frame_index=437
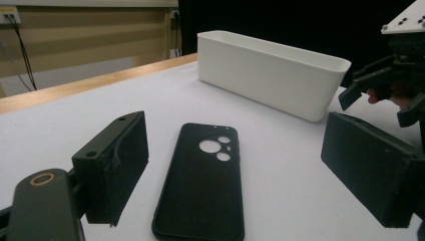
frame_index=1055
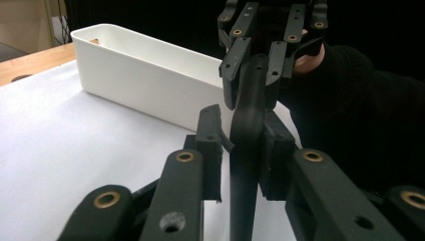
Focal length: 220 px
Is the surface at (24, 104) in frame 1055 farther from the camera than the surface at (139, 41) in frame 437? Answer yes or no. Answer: no
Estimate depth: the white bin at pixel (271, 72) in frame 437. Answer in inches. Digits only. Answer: 14.6
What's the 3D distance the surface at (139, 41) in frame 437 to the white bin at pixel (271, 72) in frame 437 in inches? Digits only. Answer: 60.9
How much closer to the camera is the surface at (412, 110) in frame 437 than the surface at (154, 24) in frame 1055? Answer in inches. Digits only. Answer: 34.0
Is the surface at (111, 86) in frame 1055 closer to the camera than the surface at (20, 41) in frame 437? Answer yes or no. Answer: yes
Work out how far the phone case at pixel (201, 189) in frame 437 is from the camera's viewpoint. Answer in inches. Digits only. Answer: 8.8
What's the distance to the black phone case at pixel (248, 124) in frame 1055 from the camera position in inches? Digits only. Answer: 3.2
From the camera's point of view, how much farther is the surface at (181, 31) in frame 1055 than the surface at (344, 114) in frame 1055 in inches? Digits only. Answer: 32.7
